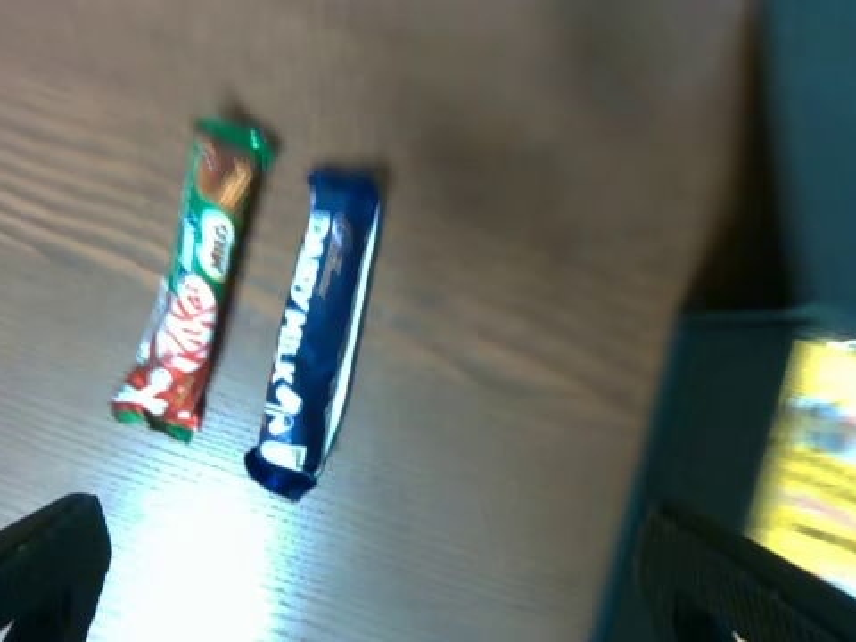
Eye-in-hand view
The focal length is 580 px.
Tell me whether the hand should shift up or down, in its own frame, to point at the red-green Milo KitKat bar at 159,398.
down

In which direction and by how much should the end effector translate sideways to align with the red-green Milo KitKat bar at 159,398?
9.0cm left

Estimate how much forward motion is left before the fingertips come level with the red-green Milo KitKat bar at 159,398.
13.9cm

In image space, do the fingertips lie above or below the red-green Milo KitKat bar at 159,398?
below

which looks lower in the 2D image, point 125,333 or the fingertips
the fingertips

